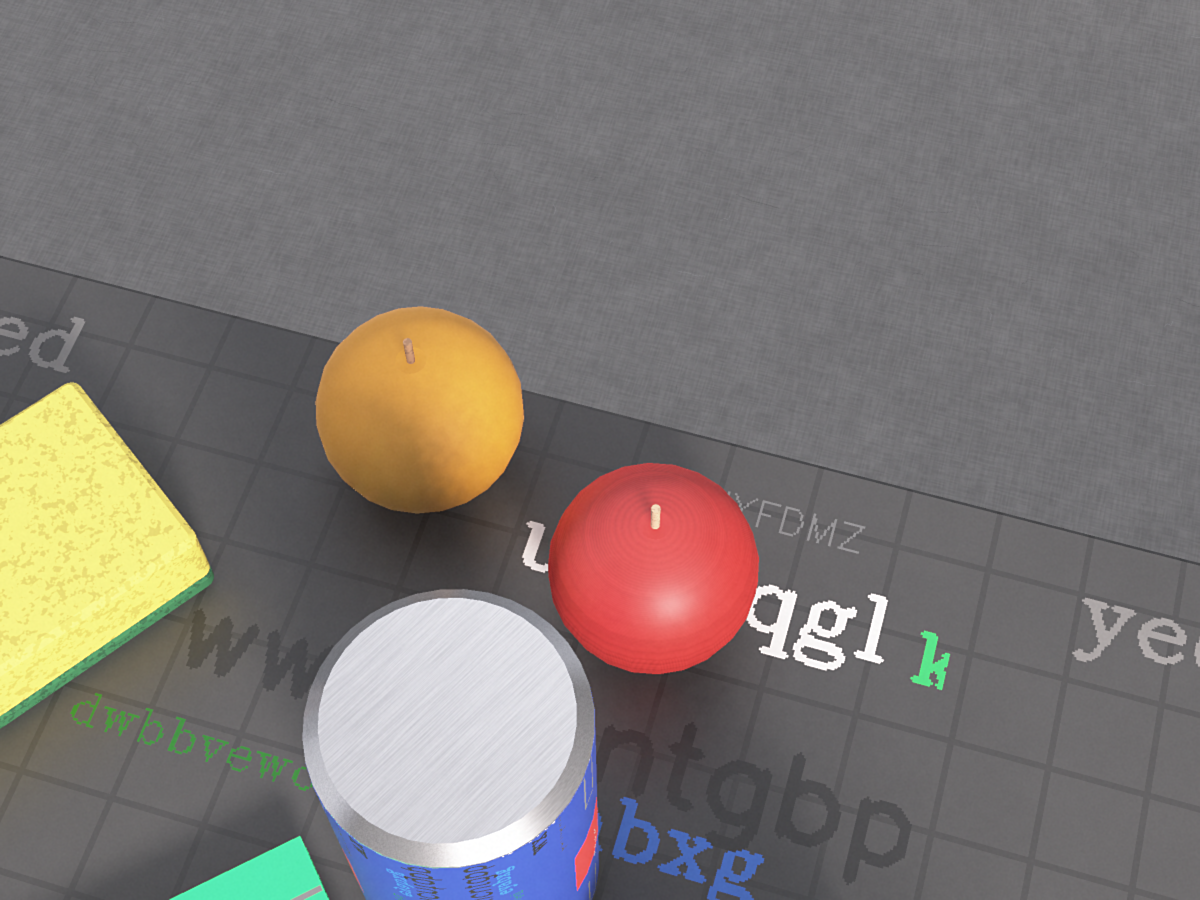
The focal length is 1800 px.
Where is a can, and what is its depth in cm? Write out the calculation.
Location: (457, 752)
Endpoints: (303, 744), (595, 744)
Size in pixels = 595 - 303 = 292 px
Real size ≈ 6.5 cm
Distance from the camera = focal length × real size / size in pixels = 1800 × 6.5 / 292 = 40.1 cm
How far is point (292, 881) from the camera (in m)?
0.50
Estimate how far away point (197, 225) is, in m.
1.57
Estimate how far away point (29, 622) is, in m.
0.52
